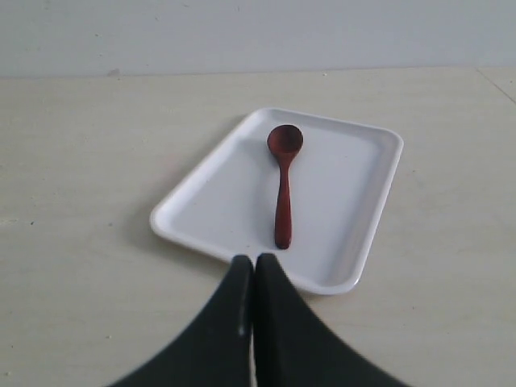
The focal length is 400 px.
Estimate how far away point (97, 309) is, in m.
0.305
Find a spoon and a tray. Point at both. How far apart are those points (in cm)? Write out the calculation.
Spoon: at (282, 185), depth ≈ 40.8 cm
Tray: at (235, 194), depth ≈ 40.8 cm
Gap in the image plane ≈ 5.0 cm
Depth gap = 40.8 - 40.8 = 0.0 cm
Straight-line distance = √(gap in the image plane² + depth gap²) = √(5.0² + 0.0²) = 5.0 cm
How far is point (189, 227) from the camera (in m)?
0.372
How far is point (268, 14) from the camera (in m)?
0.610
